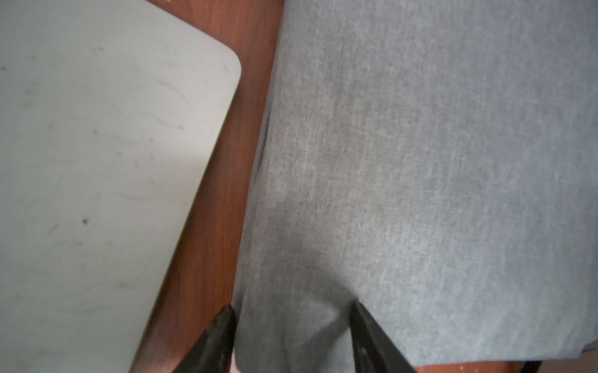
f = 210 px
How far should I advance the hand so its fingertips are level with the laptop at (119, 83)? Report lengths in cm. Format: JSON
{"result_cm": 3.5}
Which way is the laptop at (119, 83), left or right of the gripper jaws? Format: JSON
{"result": "left"}
